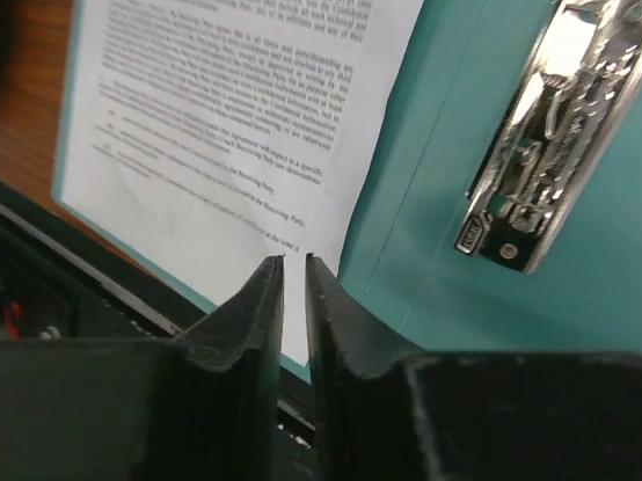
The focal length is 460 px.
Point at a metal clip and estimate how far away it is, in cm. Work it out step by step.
Pixel: (590, 63)
Edges: (513, 98), (605, 147)
Size in pixels = √((605 - 513)² + (147 - 98)²) = 104 px
Physical size ≈ 3.4 cm
Depth = focal length × physical size / size in pixels = 460 × 3.4 / 104 = 15.0 cm
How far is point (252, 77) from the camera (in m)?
0.223
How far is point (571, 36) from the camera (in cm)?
15.3
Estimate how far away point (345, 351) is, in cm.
7.1
